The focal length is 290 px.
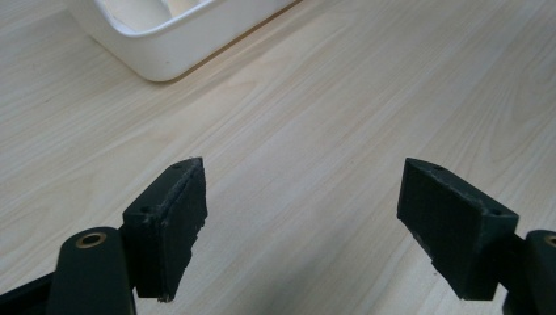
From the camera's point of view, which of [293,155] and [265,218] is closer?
[265,218]

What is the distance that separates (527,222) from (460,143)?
0.193 ft

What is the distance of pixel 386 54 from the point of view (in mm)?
243

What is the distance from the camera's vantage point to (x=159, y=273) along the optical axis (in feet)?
0.22

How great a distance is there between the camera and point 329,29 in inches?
10.41

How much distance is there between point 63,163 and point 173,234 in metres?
0.17

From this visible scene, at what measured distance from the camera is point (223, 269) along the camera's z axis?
6.03 inches

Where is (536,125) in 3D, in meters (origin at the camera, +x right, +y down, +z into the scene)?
(0.182, -0.023, 0.199)

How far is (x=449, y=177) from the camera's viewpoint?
0.08 m

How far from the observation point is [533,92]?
8.47 inches

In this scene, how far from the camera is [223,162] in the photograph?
0.19 metres

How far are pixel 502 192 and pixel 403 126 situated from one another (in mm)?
71

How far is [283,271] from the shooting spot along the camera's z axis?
152 mm

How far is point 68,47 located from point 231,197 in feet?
0.74

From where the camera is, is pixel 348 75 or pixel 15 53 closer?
pixel 348 75

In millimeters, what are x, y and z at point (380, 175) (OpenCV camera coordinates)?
(66, 11, 181)

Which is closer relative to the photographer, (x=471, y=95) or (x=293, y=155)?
(x=293, y=155)
